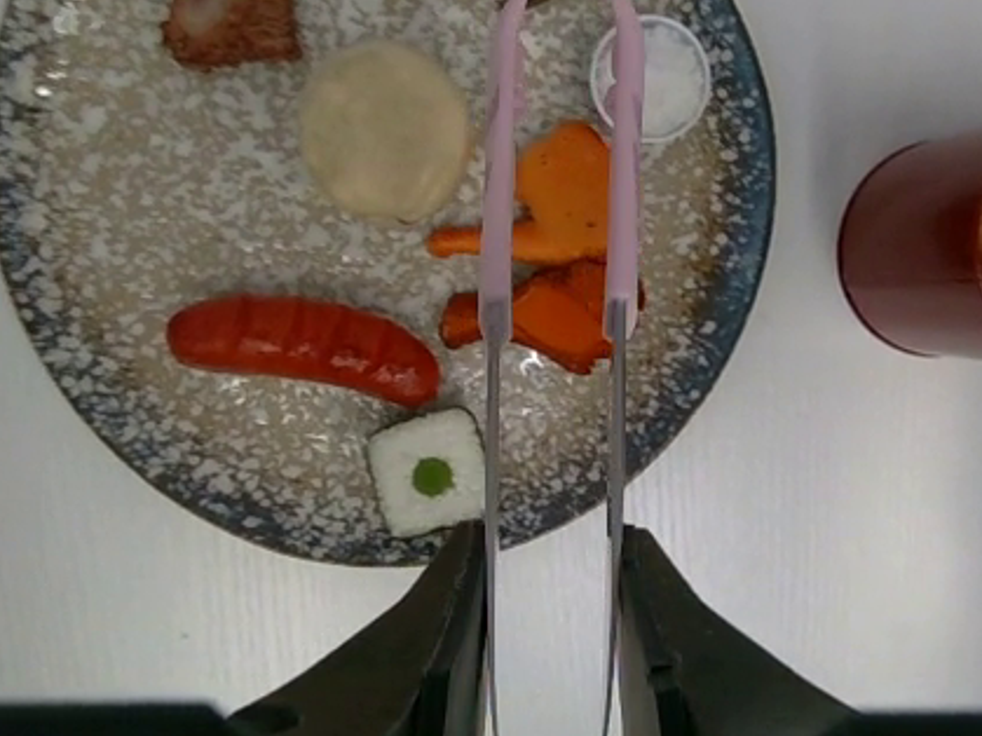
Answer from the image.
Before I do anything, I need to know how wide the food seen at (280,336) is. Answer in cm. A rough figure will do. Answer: Approx. 3 cm
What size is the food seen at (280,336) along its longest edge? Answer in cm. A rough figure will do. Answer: Approx. 9 cm
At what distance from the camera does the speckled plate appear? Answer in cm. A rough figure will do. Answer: Approx. 32 cm
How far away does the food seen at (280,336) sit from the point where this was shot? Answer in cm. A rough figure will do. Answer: Approx. 31 cm
